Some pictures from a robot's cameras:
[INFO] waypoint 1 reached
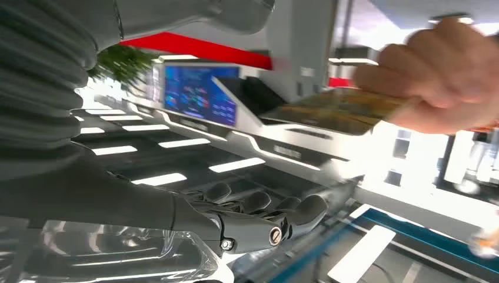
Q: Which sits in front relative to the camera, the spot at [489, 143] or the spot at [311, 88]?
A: the spot at [311, 88]
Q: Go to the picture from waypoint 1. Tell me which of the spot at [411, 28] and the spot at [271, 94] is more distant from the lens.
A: the spot at [411, 28]
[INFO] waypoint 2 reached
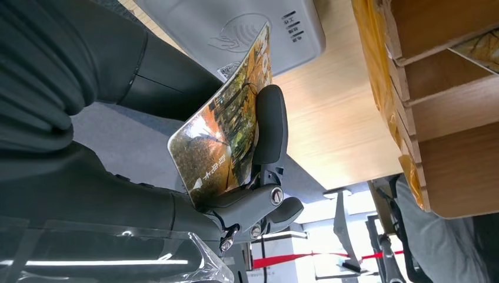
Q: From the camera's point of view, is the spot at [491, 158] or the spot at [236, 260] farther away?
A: the spot at [236, 260]
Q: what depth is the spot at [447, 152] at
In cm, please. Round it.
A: roughly 20 centimetres
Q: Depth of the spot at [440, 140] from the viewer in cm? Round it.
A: roughly 21 centimetres
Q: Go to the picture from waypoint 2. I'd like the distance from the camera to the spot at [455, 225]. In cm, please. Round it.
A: roughly 71 centimetres
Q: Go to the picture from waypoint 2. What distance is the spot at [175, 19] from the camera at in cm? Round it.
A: roughly 14 centimetres
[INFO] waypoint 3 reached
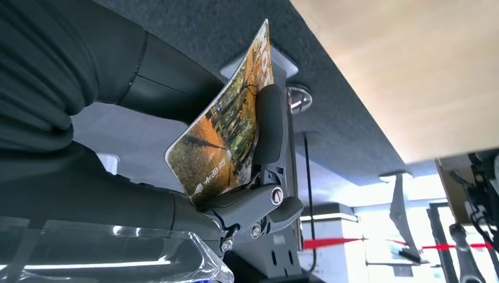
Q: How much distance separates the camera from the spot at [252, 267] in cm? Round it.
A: roughly 86 centimetres
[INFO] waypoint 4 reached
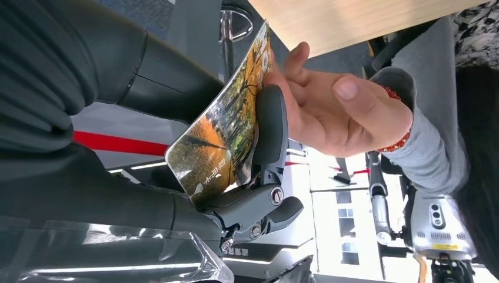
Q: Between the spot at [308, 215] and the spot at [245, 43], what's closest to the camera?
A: the spot at [245, 43]
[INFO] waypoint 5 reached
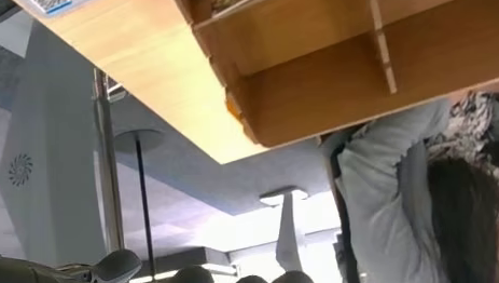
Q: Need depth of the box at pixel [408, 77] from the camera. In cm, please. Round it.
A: roughly 33 centimetres
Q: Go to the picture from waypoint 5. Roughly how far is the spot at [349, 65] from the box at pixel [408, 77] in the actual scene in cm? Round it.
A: roughly 4 centimetres
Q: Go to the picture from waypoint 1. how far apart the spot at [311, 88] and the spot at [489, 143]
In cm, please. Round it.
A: roughly 120 centimetres
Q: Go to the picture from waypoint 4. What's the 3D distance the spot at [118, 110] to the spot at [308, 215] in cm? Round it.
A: roughly 455 centimetres
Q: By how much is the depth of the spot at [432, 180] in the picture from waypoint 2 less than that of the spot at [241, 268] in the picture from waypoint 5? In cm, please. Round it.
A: 618 centimetres
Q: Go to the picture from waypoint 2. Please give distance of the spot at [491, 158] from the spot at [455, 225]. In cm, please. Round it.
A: roughly 70 centimetres
